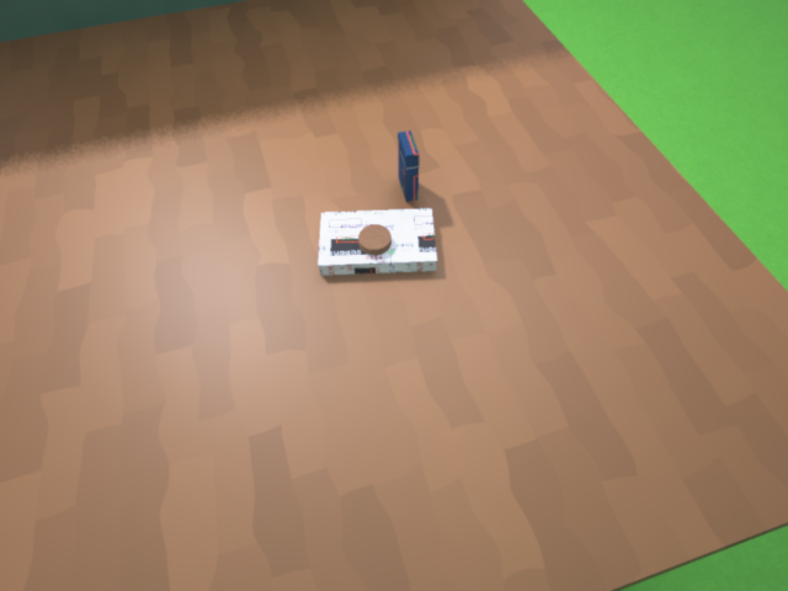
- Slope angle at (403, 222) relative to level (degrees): 0 degrees
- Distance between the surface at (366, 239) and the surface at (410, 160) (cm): 9.4 centimetres
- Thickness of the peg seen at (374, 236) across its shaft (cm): 3.3 centimetres
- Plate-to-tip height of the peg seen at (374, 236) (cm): 1.0 centimetres
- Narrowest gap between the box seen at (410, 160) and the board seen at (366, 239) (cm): 2.6 centimetres
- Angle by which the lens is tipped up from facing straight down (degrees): 33 degrees
